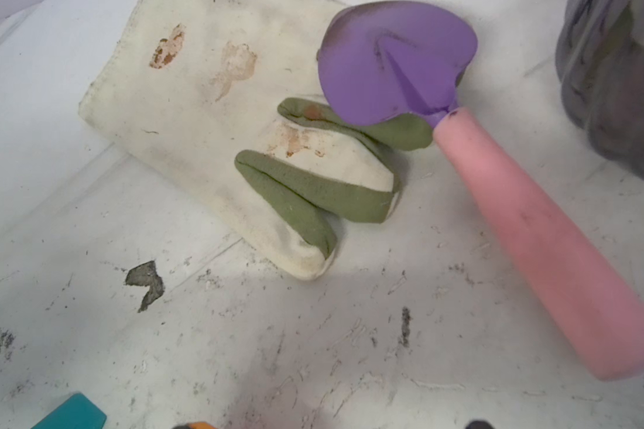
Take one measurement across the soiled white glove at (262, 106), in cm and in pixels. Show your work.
Real size ≈ 13.7 cm
Edges: (195, 196), (340, 4)
Apparent size = √((340 − 195)² + (196 − 4)²) = 241 px
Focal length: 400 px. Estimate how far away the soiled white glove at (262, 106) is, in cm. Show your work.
Distance = focal length × real size / apparent size = 400 × 13.7 / 241 = 22.7 cm
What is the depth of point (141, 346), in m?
0.22
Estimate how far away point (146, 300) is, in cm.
22.9
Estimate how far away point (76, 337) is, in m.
0.24
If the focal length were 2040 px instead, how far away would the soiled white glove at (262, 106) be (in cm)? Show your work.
Distance = focal length × real size / apparent size = 2040 × 13.7 / 241 = 116.0 cm
